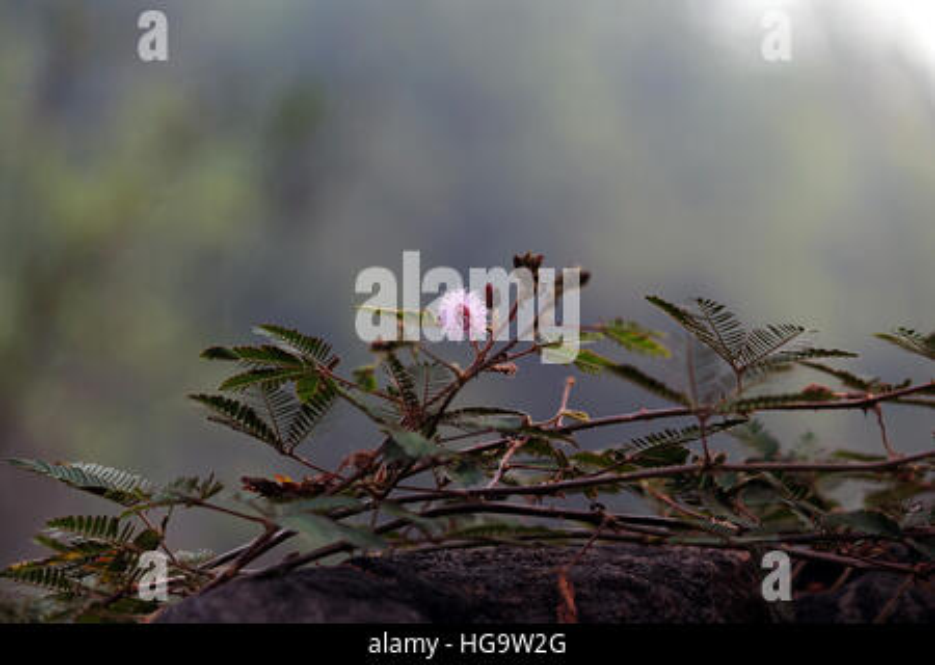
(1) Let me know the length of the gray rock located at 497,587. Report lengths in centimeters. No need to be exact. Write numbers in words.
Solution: twenty-five centimetres
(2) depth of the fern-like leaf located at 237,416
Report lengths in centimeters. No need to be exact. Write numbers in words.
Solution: fifty-seven centimetres
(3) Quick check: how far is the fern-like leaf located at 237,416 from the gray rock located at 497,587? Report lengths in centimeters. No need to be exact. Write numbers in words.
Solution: thirteen centimetres
